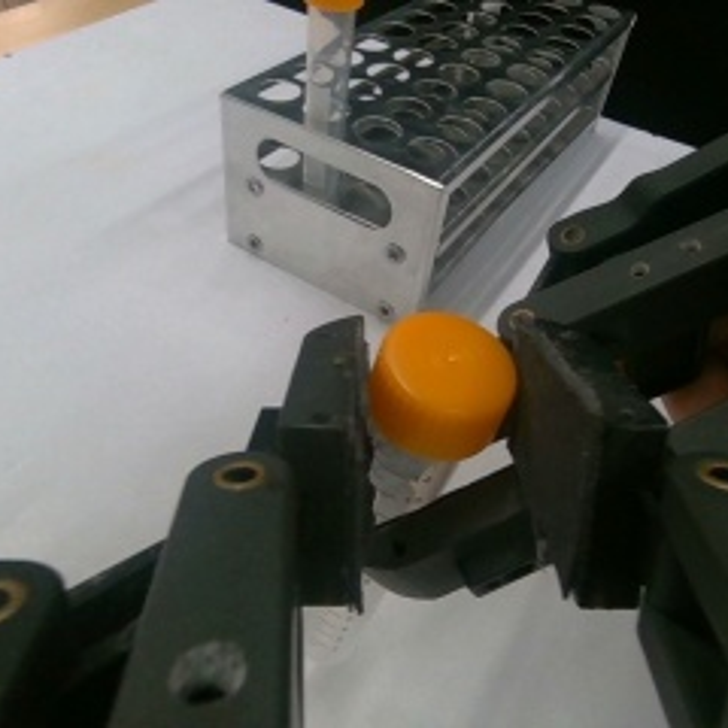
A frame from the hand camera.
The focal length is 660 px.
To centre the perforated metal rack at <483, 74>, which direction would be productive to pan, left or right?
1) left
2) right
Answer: 2)
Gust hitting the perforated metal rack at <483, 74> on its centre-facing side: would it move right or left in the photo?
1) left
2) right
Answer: 2)
